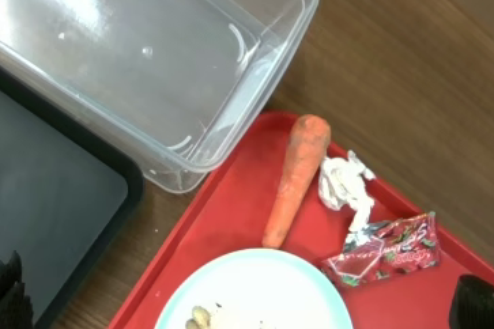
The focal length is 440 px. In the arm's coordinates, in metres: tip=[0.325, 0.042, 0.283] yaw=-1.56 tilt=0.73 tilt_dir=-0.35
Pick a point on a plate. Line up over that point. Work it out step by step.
Plate: at (259, 286)
Going straight down, the gripper lands at: (134, 254)
Error right in the picture: about 0.108 m
Error up in the picture: about -0.027 m
Picture right, in the arm's axes = (cos(yaw), sin(yaw)) = (cos(-1.56), sin(-1.56)) = (0.011, -1.000)
Picture up, in the arm's axes = (-sin(yaw), cos(yaw)) = (1.000, 0.011)
Move = error right * picture right + error up * picture up = 0.108 * (0.011, -1.000) + (-0.027) * (1.000, 0.011) = (-0.026, -0.108) m
Goal = tip + move = (0.325, 0.042) + (-0.026, -0.108) = (0.299, -0.066) m
Length of the move = sqrt((-0.026)^2 + (-0.108)^2) = 0.111 m
Lined up already (within 0.02 m)? 0.111 >= 0.02, so no
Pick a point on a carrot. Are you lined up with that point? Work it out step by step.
Carrot: at (310, 132)
Going straight down, the gripper lands at: (134, 254)
Error right in the picture: about 0.144 m
Error up in the picture: about 0.105 m
Picture right, in the arm's axes = (cos(yaw), sin(yaw)) = (cos(-1.56), sin(-1.56)) = (0.011, -1.000)
Picture up, in the arm's axes = (-sin(yaw), cos(yaw)) = (1.000, 0.011)
Move = error right * picture right + error up * picture up = 0.144 * (0.011, -1.000) + 0.105 * (1.000, 0.011) = (0.107, -0.143) m
Goal = tip + move = (0.325, 0.042) + (0.107, -0.143) = (0.432, -0.101) m
Length of the move = sqrt(0.107^2 + (-0.143)^2) = 0.179 m
Lined up (within 0.02 m)? 0.179 >= 0.02, so no
